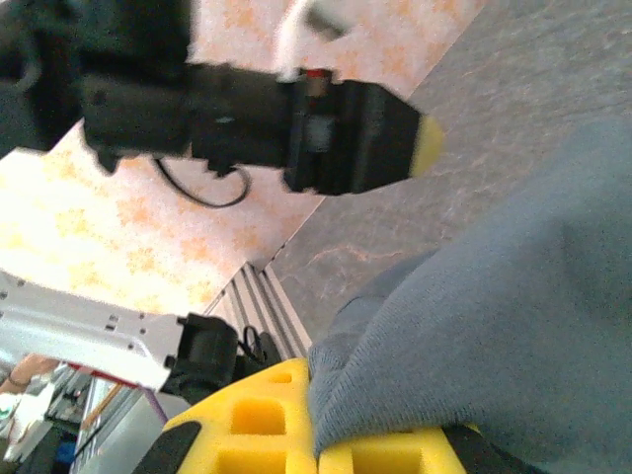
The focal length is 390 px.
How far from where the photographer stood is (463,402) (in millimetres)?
66

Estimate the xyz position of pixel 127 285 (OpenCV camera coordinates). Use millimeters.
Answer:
(-345, 94, 690)

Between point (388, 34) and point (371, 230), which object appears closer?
point (371, 230)

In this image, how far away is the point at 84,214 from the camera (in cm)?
61.9

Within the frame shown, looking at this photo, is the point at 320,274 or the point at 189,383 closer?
the point at 189,383

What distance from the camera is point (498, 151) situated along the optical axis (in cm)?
43.5

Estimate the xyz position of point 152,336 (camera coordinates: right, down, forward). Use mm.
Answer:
(-165, 101, 377)

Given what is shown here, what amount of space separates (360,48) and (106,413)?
90.1 cm

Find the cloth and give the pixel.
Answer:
[513, 326]

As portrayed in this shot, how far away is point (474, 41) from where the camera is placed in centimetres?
59.8

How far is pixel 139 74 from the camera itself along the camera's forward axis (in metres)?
0.187

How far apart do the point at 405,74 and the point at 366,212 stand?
331 mm

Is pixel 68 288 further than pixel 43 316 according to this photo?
Yes

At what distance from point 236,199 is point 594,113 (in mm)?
535

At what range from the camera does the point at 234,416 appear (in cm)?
6.9

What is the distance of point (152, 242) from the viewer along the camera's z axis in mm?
677

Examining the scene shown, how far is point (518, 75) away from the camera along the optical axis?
0.481 meters

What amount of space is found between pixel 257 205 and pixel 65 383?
883mm
